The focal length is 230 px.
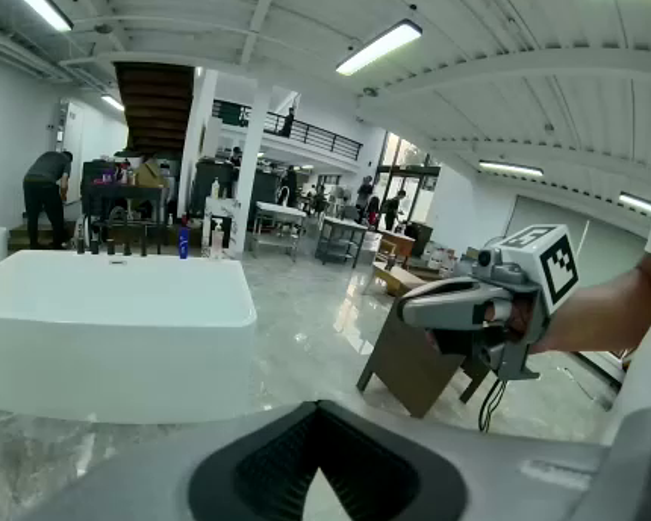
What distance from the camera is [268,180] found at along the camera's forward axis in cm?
369.1

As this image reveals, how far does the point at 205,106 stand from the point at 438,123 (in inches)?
158.76

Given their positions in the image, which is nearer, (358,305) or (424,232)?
(358,305)

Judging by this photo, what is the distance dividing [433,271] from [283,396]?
17.084ft

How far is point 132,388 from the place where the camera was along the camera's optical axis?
24.89 inches

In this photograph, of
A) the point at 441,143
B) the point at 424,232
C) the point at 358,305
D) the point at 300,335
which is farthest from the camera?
the point at 424,232

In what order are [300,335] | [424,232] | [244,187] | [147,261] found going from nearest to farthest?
[147,261], [300,335], [244,187], [424,232]

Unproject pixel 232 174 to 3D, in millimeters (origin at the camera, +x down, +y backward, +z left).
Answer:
(-1366, -3344, 1424)

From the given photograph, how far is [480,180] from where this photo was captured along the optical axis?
17.278 ft

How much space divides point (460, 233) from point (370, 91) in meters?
4.59

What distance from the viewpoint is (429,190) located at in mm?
6007

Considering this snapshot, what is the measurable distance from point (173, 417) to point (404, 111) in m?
4.72

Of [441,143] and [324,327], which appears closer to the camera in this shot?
[324,327]

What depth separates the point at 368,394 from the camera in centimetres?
133.3

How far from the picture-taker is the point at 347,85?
3185 mm

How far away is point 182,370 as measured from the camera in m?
0.71

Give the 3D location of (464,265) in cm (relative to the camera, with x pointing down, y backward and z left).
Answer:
(5.7, -505.7, -330.6)

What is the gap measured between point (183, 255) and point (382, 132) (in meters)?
6.51

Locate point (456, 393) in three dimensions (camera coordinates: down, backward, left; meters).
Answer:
(1.038, -1.526, -1.085)

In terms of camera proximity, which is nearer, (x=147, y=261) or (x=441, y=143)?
(x=147, y=261)

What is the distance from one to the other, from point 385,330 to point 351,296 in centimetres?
169.8

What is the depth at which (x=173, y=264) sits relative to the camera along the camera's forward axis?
1.19 m

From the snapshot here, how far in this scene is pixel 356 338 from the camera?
1975mm
